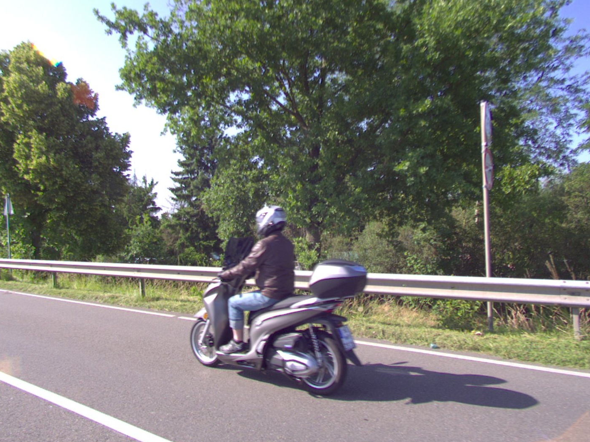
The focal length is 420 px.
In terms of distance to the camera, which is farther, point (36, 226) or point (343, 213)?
point (36, 226)

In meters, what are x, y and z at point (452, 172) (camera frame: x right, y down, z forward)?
(3.09, -0.93, 8.62)

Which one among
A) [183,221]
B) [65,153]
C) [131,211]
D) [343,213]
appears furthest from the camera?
[131,211]

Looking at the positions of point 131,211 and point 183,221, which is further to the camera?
point 131,211

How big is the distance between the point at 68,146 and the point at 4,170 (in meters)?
2.71

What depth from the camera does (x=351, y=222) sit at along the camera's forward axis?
9.00 m

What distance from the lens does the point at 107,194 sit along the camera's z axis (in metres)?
19.0

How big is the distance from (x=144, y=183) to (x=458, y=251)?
36978mm

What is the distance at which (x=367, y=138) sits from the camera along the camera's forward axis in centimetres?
1076

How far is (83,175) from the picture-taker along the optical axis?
17.1 m

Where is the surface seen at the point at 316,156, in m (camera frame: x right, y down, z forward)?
(0.52, -1.58, 10.67)

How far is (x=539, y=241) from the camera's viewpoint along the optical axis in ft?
49.8

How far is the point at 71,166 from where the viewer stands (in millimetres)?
15384

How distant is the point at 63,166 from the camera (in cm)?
1538

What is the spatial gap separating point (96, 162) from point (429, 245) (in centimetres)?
1380

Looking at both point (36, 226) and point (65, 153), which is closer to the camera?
point (65, 153)

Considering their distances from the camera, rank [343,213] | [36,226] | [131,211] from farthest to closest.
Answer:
[131,211]
[36,226]
[343,213]

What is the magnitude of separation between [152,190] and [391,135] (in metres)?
40.0

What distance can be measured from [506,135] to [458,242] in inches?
267

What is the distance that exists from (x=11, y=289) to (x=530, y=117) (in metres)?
14.3

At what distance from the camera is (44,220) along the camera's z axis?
18.3 metres

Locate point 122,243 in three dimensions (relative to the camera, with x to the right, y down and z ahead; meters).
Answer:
(-8.35, 1.06, 19.66)

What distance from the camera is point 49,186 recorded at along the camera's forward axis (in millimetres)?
15438
